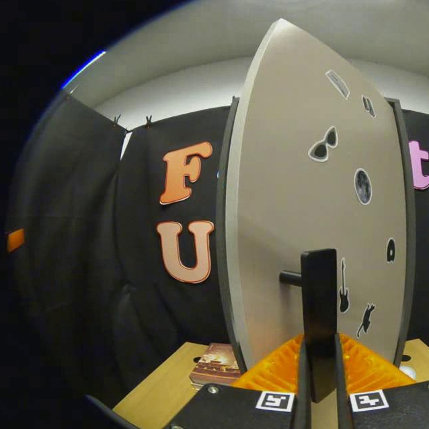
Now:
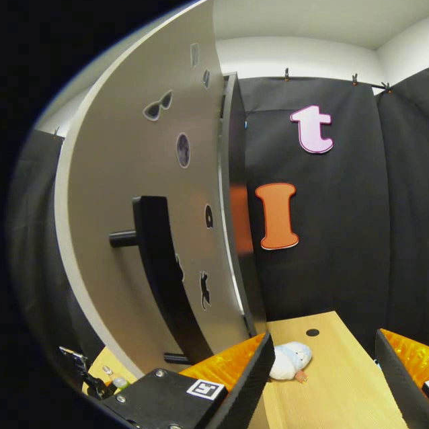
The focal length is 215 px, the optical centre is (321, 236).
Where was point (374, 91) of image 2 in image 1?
out of view
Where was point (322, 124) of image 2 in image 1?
[422, 160]
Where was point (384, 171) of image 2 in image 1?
out of view
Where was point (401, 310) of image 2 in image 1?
out of view
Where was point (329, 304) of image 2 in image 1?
[415, 333]
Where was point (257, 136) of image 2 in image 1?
hidden
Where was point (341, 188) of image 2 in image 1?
out of view
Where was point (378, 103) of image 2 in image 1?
out of view
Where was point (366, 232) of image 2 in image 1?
out of view
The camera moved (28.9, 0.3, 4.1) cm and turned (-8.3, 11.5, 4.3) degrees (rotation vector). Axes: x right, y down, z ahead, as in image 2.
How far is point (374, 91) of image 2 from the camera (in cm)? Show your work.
In image 1: out of view, so can't triangulate
Estimated depth ≈ 102.9 cm
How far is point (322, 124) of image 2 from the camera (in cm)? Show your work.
In image 1: (422, 160)
Lens distortion: too large to triangulate
Estimated depth ≈ 96.3 cm
